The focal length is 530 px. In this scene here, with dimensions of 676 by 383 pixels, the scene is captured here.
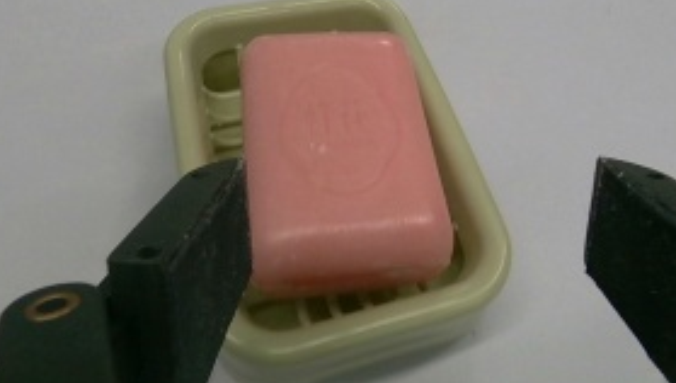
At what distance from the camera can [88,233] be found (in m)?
0.17

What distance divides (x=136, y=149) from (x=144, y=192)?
1.8 centimetres

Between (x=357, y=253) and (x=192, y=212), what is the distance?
2.40 inches

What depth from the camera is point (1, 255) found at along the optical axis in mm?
169

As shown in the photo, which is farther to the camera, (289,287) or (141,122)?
(141,122)

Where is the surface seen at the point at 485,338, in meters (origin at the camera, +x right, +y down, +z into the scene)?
(0.046, 0.045, 0.164)

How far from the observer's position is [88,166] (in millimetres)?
186

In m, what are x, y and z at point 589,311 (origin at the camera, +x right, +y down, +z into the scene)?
(0.082, 0.039, 0.169)

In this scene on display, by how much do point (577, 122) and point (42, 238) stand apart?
0.650 ft

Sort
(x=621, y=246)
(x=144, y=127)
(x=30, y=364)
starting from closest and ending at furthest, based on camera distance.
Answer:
(x=30, y=364) → (x=621, y=246) → (x=144, y=127)

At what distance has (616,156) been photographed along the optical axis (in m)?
0.20

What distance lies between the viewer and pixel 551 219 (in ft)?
0.60

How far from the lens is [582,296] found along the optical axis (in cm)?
17.1

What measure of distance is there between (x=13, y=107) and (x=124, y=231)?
0.226 ft

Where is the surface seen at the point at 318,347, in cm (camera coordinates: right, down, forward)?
(-0.4, 3.8, 13.0)

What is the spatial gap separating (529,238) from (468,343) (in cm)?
4.3

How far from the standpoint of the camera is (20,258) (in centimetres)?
16.9

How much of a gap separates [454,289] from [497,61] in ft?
0.39

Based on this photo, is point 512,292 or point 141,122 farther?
point 141,122

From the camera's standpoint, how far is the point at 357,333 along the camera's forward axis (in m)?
0.13

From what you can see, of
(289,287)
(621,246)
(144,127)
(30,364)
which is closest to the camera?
(30,364)

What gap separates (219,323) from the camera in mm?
85

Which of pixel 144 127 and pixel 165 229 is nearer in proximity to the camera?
pixel 165 229
